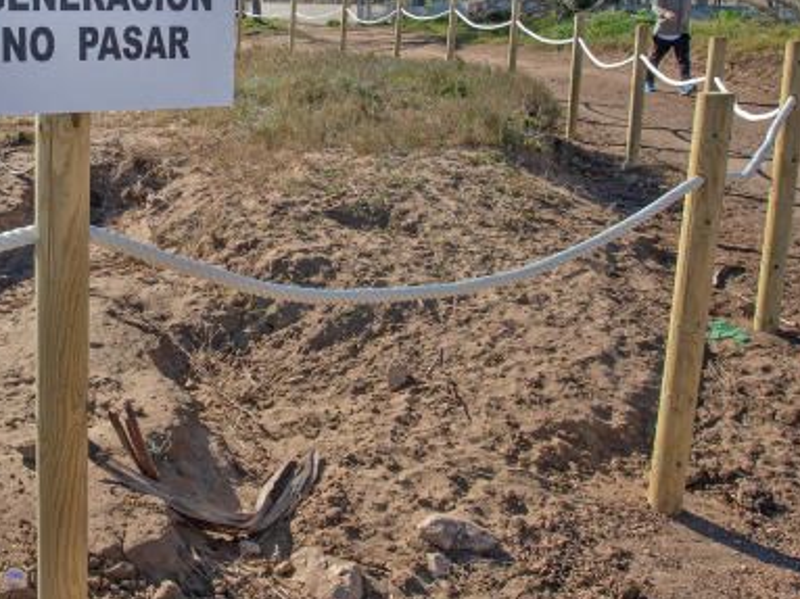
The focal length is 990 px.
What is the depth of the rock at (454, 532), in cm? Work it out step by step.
Opposite edges: (417, 526), (500, 545)
Physical span ≈ 30.3 cm
Span in pixels = √((500 - 417)² + (545 - 526)²) = 85 px
Depth = focal length · physical span / span in pixels = 990 · 30.3 / 85 = 352.9 cm
